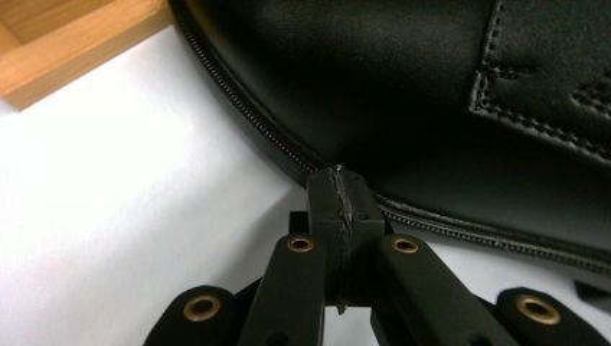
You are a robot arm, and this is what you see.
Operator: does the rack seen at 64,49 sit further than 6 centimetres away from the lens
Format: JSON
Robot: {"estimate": true}
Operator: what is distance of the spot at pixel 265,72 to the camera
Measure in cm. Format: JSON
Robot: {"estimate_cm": 10.6}
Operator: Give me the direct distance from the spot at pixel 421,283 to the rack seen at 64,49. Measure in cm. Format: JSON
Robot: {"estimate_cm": 17.0}
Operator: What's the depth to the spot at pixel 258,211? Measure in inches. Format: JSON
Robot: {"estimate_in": 5.1}
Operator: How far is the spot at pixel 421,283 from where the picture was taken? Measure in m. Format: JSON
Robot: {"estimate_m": 0.060}
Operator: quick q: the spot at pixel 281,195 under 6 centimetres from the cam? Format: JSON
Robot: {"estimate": false}
